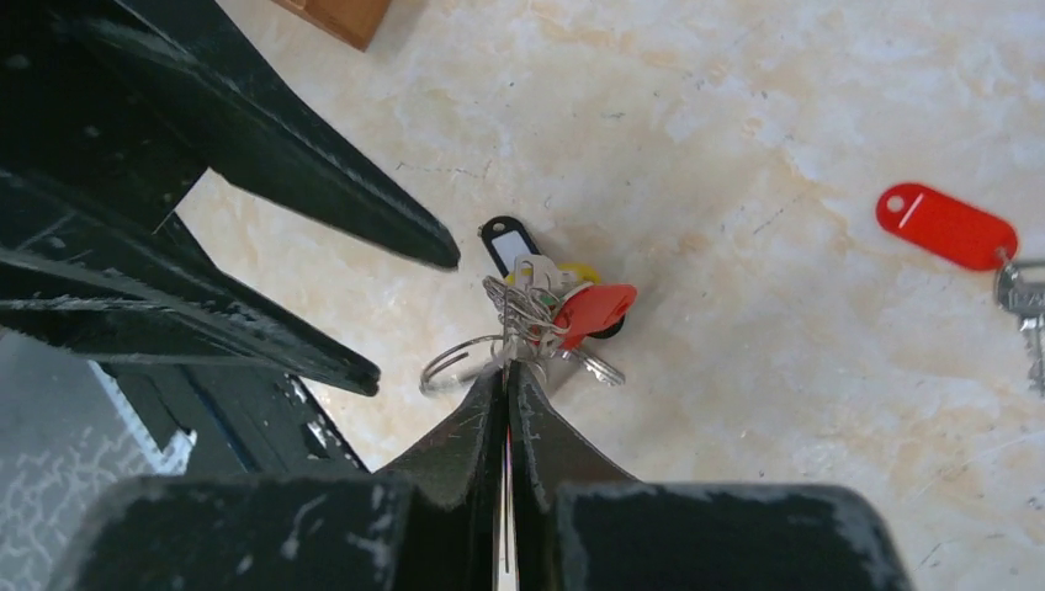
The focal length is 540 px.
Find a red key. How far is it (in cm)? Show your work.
Position in the image: (938, 222)
Endpoints: (935, 253), (958, 201)
Size in pixels = sqrt((958 - 935)**2 + (253 - 201)**2) = 57 px
Actual size ~ 2.1 cm
Depth = focal length * actual size / size in pixels = 540 * 2.1 / 57 = 19.9 cm
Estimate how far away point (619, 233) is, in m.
0.254
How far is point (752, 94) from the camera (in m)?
0.234
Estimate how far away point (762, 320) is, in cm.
23.1
